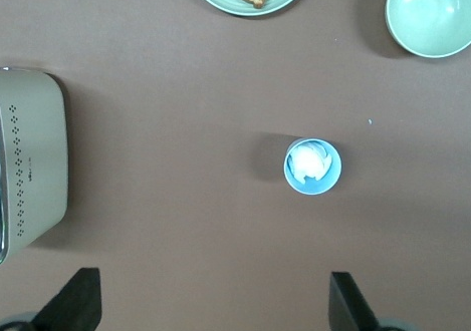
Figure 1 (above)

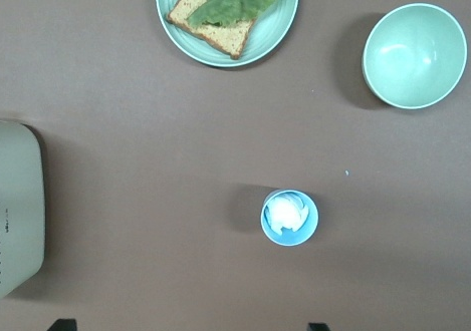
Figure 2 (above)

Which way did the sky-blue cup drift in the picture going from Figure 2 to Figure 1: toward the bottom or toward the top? toward the top
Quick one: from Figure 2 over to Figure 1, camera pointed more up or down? down
